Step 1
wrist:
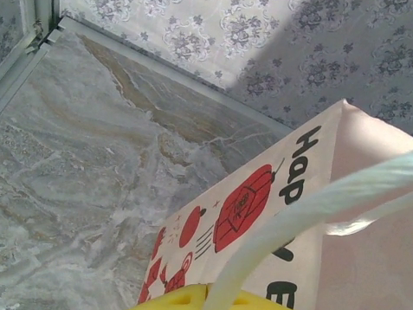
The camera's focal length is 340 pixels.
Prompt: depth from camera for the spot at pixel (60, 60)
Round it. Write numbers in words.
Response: Seventeen inches.

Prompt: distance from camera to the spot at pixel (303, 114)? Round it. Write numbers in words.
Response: Twenty inches.

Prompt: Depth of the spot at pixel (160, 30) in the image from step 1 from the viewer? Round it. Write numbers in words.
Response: Eighteen inches.

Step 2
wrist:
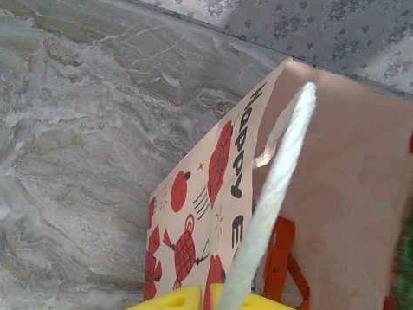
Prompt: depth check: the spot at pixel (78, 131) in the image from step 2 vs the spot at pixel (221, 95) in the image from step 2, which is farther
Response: The spot at pixel (221, 95) in the image from step 2.

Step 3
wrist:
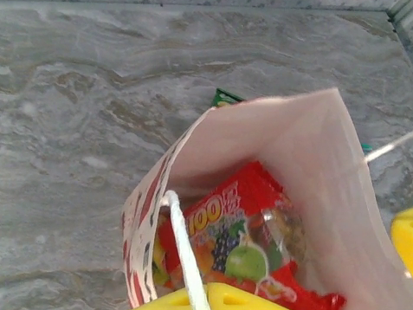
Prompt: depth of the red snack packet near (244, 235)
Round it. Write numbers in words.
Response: Eleven inches.

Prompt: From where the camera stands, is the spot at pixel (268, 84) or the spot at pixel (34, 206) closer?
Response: The spot at pixel (34, 206).

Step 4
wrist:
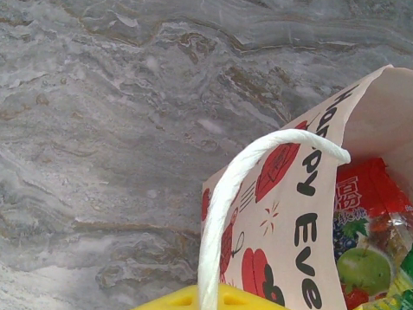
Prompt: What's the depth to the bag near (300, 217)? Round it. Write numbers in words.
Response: Five inches.

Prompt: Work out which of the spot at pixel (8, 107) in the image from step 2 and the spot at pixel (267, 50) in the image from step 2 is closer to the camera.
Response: The spot at pixel (8, 107) in the image from step 2.

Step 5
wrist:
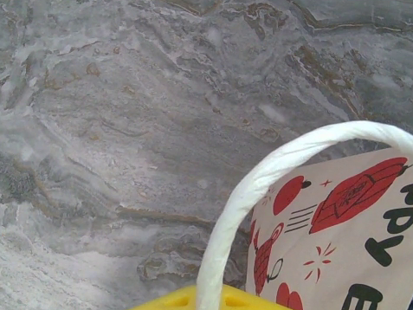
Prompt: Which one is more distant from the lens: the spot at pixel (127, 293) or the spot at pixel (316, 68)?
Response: The spot at pixel (316, 68).

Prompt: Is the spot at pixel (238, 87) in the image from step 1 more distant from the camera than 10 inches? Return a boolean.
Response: True

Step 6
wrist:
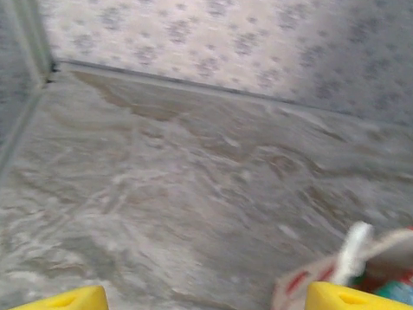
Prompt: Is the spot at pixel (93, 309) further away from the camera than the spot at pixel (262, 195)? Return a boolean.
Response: False

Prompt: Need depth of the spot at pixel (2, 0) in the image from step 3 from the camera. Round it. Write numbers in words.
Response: Nineteen inches.

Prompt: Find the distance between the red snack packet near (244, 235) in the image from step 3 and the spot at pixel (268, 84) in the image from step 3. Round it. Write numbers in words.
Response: Fourteen inches.

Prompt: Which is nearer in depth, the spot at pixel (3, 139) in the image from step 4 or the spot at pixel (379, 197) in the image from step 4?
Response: The spot at pixel (379, 197) in the image from step 4.

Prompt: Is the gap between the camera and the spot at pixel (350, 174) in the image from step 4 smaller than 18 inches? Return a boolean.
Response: True

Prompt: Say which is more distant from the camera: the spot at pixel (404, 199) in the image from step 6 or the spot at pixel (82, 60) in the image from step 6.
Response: The spot at pixel (82, 60) in the image from step 6.

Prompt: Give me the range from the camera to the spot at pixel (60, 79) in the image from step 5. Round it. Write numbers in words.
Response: Fourteen inches.

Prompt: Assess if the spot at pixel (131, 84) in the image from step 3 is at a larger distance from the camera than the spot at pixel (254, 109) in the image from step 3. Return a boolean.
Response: True

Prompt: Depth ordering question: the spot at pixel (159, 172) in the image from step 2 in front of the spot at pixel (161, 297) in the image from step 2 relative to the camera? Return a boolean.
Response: False

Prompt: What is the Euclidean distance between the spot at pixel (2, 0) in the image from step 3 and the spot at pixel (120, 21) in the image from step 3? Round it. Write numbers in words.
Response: Seven inches.

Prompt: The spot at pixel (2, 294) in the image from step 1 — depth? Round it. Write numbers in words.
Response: Twelve inches.

